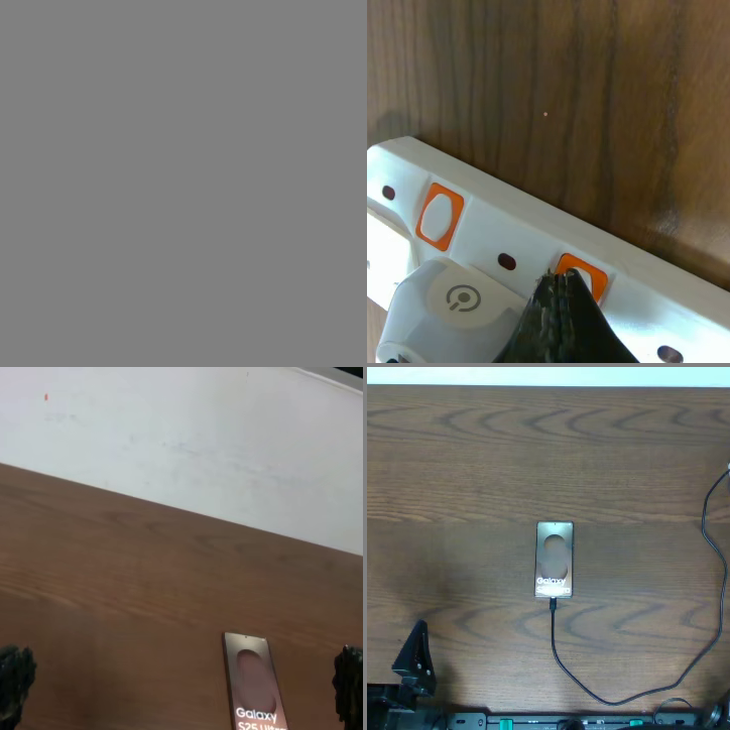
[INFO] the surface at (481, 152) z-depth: 13.1 centimetres
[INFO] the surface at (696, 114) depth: 9.2 centimetres
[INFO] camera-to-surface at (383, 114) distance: 15.0 centimetres
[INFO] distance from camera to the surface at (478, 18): 11.3 centimetres
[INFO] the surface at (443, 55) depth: 12.5 centimetres
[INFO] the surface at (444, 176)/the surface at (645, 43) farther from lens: The surface at (444, 176)
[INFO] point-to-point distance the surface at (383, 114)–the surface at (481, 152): 5.7 centimetres
